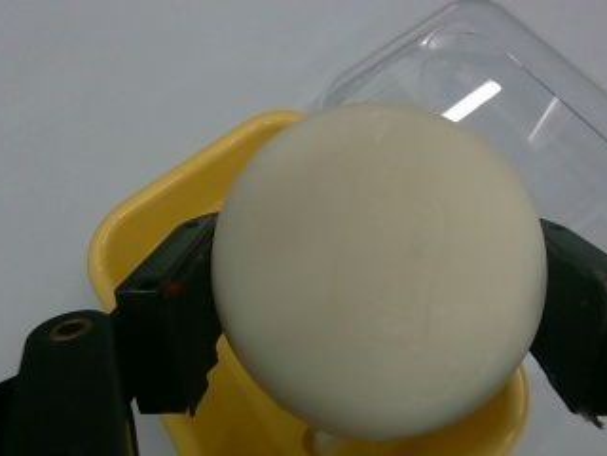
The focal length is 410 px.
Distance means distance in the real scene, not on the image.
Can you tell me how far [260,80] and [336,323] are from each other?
0.506 feet

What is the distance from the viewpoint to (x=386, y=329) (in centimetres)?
6.5

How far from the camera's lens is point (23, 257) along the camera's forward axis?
185 mm

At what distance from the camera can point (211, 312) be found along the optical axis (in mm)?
83

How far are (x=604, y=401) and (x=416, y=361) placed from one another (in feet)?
0.118

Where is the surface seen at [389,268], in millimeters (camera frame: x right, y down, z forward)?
(14, 7, 68)

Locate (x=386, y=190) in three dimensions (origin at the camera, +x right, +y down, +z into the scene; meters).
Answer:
(0.014, -0.006, 0.071)

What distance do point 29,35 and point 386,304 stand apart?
0.827 ft

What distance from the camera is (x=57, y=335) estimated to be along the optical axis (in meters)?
0.068

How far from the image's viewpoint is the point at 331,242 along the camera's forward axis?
0.070 metres

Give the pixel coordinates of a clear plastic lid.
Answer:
(592, 162)

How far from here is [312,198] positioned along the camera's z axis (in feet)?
0.240

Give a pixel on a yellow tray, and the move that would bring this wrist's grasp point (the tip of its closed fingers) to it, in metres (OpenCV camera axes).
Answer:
(131, 228), offset (-0.074, -0.007, 0.028)

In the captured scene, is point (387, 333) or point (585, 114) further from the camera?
point (585, 114)

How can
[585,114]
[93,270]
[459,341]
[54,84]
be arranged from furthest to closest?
[54,84] → [585,114] → [93,270] → [459,341]

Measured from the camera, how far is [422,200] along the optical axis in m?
0.070

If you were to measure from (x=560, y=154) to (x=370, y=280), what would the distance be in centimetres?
13.8

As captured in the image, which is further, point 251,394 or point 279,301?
point 251,394

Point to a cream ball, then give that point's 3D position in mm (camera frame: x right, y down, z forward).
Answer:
(380, 265), at (13, 6, 68)

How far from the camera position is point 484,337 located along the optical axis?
65 mm
